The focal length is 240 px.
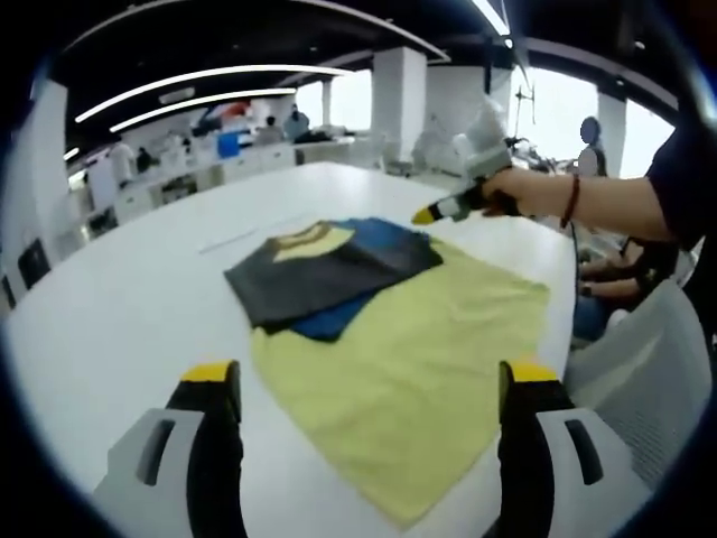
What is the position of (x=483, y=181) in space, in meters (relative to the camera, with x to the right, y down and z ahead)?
(0.147, -0.103, 0.263)

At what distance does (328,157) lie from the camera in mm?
3043

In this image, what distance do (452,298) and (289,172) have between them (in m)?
0.923

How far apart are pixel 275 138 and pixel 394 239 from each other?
443.5 centimetres

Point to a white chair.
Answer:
(644,370)

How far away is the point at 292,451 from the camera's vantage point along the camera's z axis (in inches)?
5.38

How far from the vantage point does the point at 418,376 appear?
0.203m

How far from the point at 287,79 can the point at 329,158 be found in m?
4.117

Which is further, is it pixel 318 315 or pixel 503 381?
pixel 318 315

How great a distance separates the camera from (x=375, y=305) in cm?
28.5

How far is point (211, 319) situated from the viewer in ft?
0.812

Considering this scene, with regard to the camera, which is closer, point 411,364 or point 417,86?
point 411,364

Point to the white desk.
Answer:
[123,303]

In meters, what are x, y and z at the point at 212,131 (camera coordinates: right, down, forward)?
(-3.822, -3.241, 4.309)

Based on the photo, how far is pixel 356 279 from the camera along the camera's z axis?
322 millimetres

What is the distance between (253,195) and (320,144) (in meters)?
2.153

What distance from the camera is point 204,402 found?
61 mm

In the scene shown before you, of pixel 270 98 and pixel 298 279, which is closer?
pixel 298 279

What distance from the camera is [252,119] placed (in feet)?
15.713
